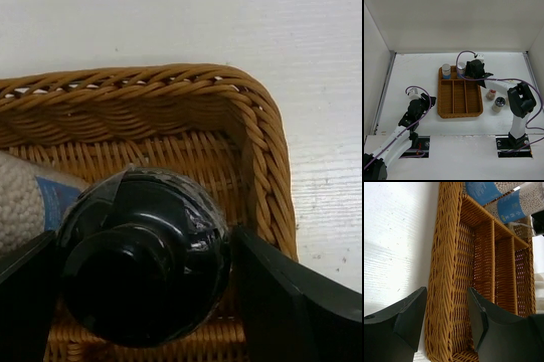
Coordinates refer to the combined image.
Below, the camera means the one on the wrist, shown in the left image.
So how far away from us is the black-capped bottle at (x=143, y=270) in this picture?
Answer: around 10.4 centimeters
